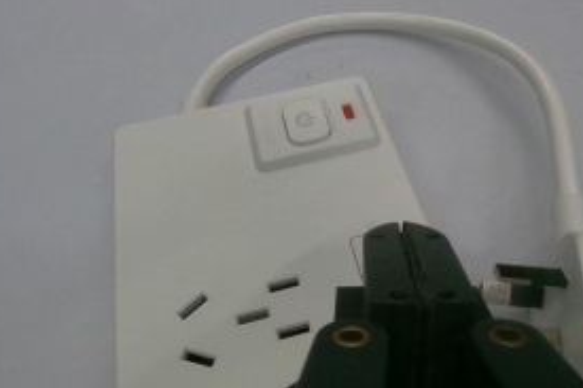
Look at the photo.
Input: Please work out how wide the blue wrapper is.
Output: Not in the image
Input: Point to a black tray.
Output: Not visible
